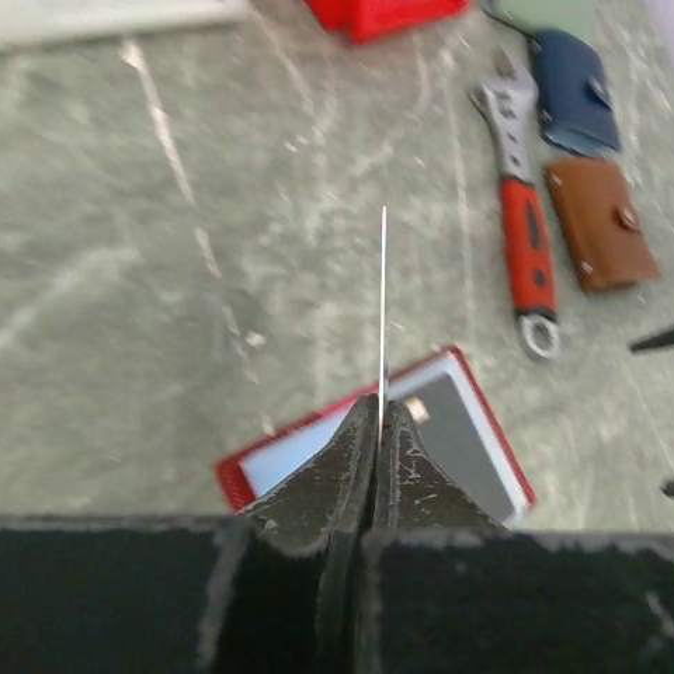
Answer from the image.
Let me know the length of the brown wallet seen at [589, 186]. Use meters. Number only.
0.107
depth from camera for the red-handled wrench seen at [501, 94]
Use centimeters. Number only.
45.7
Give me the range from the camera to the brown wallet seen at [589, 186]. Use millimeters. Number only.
469
